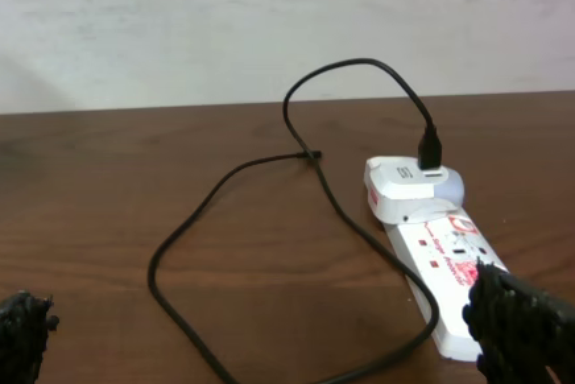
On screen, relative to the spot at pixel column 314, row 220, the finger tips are lower.
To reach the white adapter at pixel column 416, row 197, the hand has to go right.
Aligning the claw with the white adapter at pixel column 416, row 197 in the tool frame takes 13 cm to the right and 9 cm down.
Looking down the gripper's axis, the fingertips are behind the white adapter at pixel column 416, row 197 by 21 cm.
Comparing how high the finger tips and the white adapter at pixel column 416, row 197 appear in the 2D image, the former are lower.
